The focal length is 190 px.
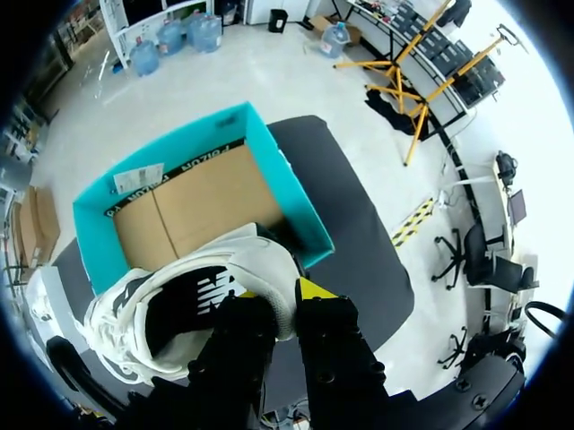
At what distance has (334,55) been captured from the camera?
5.467ft

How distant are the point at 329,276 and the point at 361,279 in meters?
0.09

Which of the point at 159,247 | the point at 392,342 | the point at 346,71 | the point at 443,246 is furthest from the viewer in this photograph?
the point at 346,71

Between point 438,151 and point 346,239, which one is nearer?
point 346,239

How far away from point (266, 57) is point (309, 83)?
0.57m

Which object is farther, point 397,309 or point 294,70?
point 294,70

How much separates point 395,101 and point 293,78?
1229 millimetres

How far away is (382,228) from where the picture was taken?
0.47 meters

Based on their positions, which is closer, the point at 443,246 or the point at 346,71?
the point at 443,246

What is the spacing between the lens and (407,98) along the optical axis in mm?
1809

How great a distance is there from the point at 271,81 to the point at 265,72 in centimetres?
16.1

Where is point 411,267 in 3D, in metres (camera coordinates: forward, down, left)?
(1.359, 0.492, -1.072)

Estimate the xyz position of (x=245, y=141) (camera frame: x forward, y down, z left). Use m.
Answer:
(0.409, -0.161, 0.100)

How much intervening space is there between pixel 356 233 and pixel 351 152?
115.4 cm

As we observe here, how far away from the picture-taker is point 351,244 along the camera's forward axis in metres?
0.44

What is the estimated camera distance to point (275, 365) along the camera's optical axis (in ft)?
1.14

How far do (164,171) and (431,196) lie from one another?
2.14 metres

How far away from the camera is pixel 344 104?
5.002ft

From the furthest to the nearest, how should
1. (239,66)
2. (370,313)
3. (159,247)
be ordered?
1. (239,66)
2. (370,313)
3. (159,247)

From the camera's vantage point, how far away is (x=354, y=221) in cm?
45.3

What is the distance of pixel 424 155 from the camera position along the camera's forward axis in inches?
65.11

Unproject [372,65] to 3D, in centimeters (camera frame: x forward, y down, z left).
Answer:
(161.7, -175.0, -101.0)

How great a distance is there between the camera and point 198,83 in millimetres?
1275
